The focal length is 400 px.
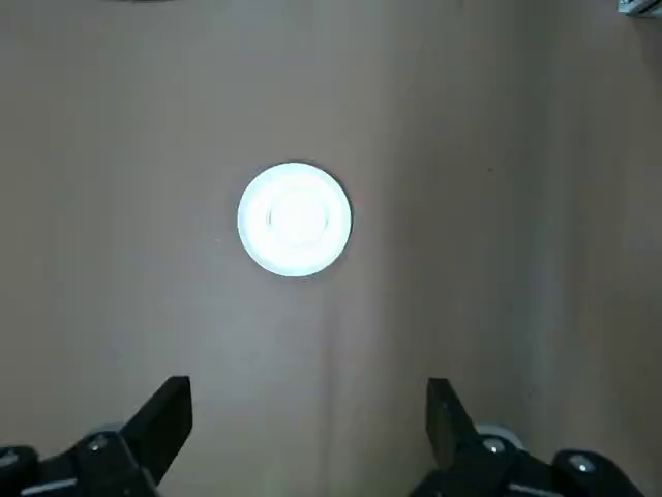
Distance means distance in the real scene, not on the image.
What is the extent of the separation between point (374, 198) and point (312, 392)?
0.351m

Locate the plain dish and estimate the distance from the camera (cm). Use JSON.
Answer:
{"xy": [295, 220], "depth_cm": 67.3}

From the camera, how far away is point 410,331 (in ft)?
2.268

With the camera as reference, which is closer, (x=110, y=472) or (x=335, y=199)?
(x=110, y=472)

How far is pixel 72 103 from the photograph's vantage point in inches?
25.95

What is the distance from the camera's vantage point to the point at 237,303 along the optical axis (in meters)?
0.684

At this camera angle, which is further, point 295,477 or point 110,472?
point 295,477

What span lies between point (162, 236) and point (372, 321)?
1.260 ft

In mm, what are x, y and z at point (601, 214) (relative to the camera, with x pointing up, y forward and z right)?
(68, 685, 462)

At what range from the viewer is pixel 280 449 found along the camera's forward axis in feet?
2.299

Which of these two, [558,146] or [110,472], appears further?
[558,146]

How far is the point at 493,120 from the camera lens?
67.2cm

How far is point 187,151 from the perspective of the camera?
26.29 inches

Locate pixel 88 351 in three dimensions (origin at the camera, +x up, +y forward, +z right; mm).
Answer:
(-167, 685, -420)

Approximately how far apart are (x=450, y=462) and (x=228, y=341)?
0.623 metres

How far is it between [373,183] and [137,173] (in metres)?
0.397

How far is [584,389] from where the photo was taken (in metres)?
0.703

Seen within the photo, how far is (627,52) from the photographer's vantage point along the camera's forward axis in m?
0.668
